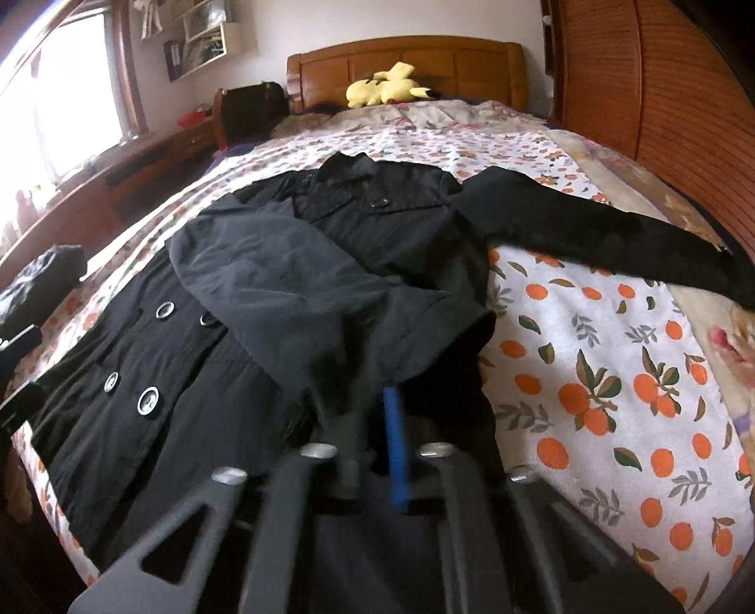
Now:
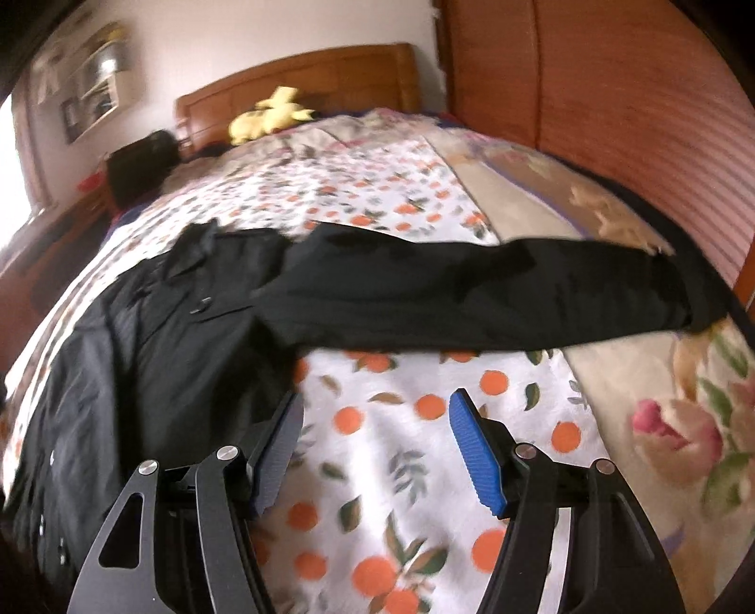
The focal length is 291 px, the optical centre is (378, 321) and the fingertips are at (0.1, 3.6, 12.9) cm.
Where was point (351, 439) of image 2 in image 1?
[541, 303]
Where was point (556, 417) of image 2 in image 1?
[666, 317]
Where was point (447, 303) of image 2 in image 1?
[595, 237]
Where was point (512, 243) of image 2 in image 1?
[631, 214]
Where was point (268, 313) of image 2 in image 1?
[464, 211]
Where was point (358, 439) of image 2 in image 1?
[546, 303]
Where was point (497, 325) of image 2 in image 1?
[623, 258]
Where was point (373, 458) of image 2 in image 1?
[560, 316]
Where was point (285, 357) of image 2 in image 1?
[480, 244]
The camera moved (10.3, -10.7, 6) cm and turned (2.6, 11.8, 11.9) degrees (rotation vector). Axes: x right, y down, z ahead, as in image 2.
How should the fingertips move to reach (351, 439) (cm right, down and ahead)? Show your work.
Match in image 1: (541, 303)
Lens distortion: too large to triangulate
Depth ≈ 18.2 cm
Right of the camera ≈ -1.8 cm
Down from the camera ≈ 7.8 cm
From the fingertips = (right, down, depth) - fingertips = (-1.8, 7.8, 18.2) - (0.1, 3.6, 12.9) = (-1.9, 4.2, 5.3) cm
Would closing now pinch that exact spot? no
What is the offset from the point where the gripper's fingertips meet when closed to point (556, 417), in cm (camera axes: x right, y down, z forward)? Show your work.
Match in image 1: (666, 317)
Lens distortion: too large to triangulate
Depth ≈ 15.7 cm
Right of the camera ≈ 11.6 cm
Down from the camera ≈ 6.3 cm
From the fingertips = (right, down, depth) - fingertips = (11.6, 6.3, 15.7) - (0.1, 3.6, 12.9) = (11.5, 2.7, 2.8) cm
Would closing now pinch that exact spot? no
